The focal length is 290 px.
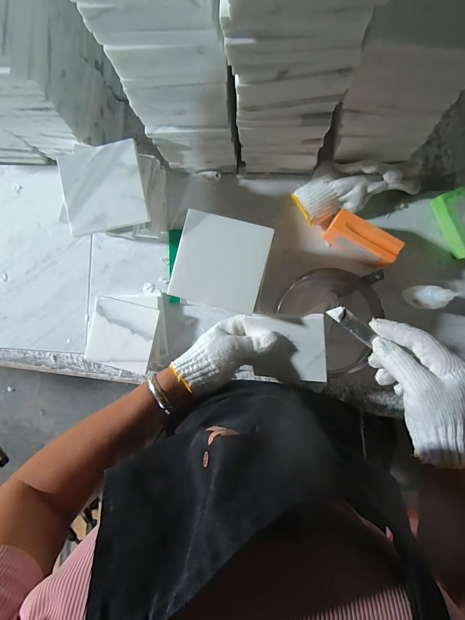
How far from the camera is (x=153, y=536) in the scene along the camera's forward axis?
18.0cm

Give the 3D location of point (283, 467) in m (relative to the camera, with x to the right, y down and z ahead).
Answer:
(0.033, 0.103, 0.194)

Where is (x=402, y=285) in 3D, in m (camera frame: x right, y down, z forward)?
(0.254, -0.037, 0.439)

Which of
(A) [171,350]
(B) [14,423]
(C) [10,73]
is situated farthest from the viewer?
(B) [14,423]

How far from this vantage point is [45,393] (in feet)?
4.11

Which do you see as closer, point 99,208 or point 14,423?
point 99,208

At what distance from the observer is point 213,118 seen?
322mm

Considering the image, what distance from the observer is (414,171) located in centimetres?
40.6

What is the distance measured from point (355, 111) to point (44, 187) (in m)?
0.46

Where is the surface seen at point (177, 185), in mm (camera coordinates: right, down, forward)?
(-86, -194, 461)

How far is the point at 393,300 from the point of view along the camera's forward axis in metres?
0.45

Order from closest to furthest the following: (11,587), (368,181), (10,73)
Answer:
(11,587), (10,73), (368,181)

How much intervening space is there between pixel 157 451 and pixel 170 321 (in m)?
0.23

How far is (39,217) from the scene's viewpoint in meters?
0.48

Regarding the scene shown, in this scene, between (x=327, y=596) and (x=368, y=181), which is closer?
(x=327, y=596)

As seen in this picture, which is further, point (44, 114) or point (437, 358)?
point (44, 114)

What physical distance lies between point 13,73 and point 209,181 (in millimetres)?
240

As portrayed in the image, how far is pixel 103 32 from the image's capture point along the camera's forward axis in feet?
0.75

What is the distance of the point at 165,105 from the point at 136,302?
261 mm

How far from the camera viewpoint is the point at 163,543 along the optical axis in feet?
0.58

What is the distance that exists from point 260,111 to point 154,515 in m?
0.36

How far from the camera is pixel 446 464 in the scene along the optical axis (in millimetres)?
278

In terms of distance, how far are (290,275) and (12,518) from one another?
41.4 cm
